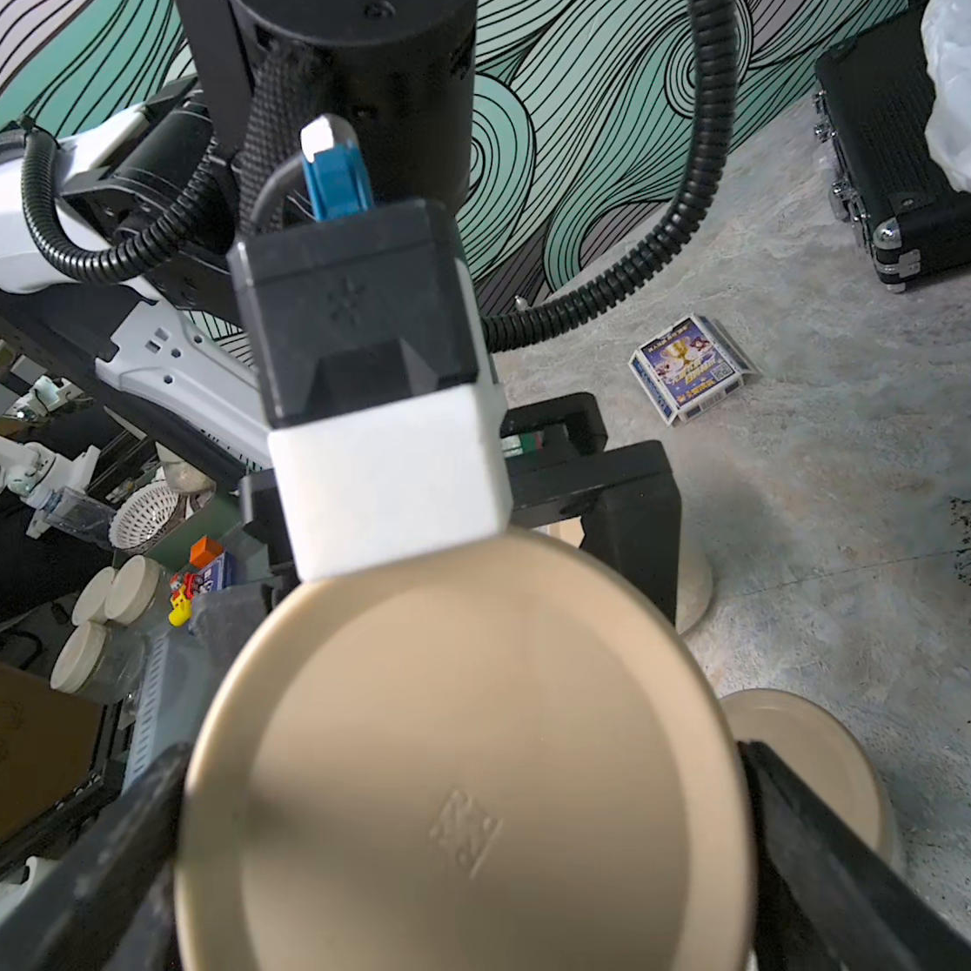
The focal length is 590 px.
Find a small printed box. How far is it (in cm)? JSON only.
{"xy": [690, 371], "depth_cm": 54.2}
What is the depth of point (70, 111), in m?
0.552
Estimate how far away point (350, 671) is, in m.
0.080
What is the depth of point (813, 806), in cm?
7.2
